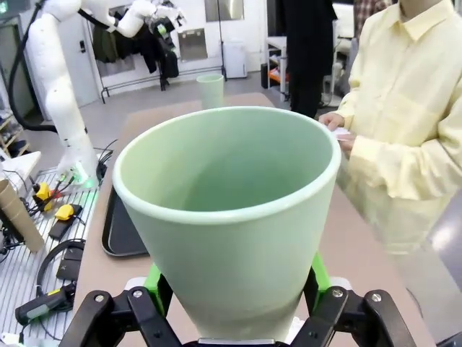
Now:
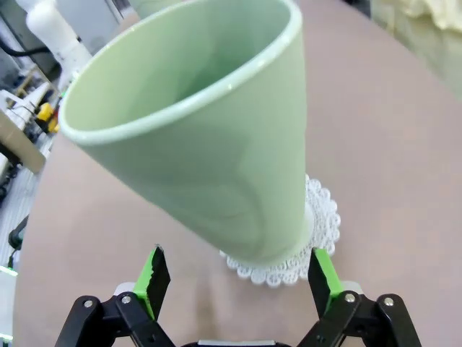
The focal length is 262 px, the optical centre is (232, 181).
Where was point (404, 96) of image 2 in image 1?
[355, 265]
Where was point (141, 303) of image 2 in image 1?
on the gripper
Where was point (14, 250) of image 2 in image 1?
[23, 327]
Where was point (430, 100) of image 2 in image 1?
[371, 266]
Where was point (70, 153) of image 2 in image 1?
[112, 271]
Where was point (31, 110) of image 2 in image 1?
[23, 180]
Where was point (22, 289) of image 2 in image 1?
out of view
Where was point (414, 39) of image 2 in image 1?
[370, 195]
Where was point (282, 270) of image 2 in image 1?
out of view
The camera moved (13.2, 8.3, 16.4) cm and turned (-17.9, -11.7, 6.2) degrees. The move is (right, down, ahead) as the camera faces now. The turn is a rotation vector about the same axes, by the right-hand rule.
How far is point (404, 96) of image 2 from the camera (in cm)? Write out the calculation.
In image 1: (355, 265)
Lens distortion: too large to triangulate
Depth ~ 22.7 cm
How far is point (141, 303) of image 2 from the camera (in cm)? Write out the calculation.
In image 1: it moves with the camera, so can't triangulate
Depth ~ 9.3 cm
